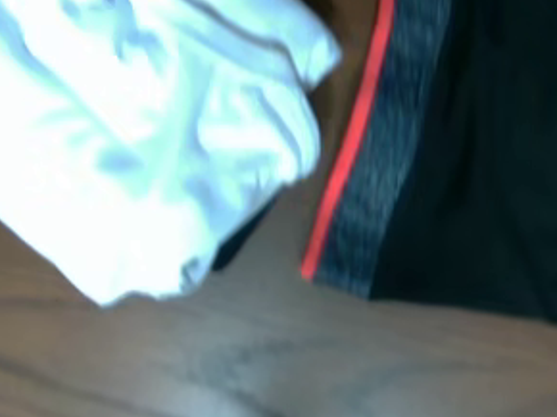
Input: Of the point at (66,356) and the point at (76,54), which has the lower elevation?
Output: The point at (66,356) is lower.
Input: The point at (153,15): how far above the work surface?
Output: Its height is 71 millimeters.
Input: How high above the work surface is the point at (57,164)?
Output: Its height is 82 millimeters.
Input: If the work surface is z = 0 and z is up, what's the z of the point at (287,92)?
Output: It's 83 millimeters up.
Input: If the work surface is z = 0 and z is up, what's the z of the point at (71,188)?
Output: It's 82 millimeters up.
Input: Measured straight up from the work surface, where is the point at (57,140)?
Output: It's 81 millimeters up.
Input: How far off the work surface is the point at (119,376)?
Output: It's 0 millimeters up.
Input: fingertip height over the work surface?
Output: I'd estimate 316 millimeters.
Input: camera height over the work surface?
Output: It's 410 millimeters up.
